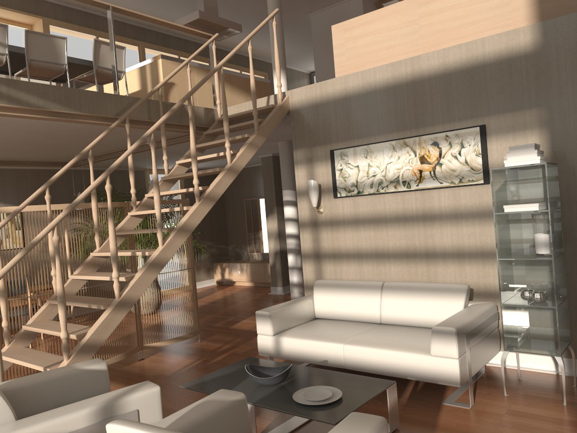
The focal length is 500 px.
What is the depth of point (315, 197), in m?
5.069
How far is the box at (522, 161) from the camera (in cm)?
350.9
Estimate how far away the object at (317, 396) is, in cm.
296.0
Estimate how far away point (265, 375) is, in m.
3.205
